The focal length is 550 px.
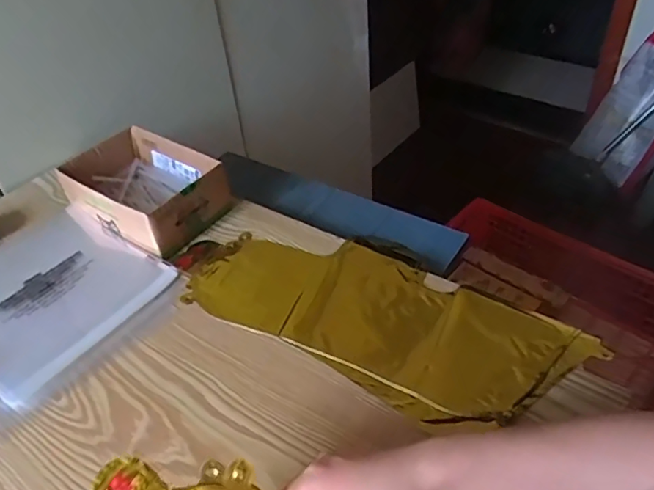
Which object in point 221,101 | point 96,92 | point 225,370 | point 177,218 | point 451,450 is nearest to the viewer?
point 451,450

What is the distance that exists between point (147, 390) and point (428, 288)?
303 millimetres

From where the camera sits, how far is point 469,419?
467mm

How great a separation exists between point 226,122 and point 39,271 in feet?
1.87

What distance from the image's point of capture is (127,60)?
98.7cm

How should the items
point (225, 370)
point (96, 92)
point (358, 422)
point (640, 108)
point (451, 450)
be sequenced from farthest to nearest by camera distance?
point (640, 108), point (96, 92), point (225, 370), point (358, 422), point (451, 450)

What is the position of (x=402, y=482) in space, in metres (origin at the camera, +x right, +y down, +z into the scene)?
(0.051, 0.158, 0.365)

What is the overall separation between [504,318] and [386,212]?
24.7 cm

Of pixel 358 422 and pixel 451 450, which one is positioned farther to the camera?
pixel 358 422

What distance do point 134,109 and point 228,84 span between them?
18.7 cm

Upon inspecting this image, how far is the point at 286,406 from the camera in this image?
19.51 inches

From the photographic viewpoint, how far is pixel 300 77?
1.55m

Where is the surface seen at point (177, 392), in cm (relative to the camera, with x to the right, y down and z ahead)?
(-14.2, 13.9, 51.7)

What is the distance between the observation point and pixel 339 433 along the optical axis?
18.50 inches

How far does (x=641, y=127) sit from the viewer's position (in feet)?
6.70

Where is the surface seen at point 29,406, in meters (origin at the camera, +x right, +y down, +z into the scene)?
(-0.279, 0.151, 0.513)

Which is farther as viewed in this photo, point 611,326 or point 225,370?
point 611,326

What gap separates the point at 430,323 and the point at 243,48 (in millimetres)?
1169

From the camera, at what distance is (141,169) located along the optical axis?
76.2 centimetres

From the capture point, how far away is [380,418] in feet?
1.56

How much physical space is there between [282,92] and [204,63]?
528 mm

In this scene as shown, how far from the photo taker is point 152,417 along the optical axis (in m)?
0.50
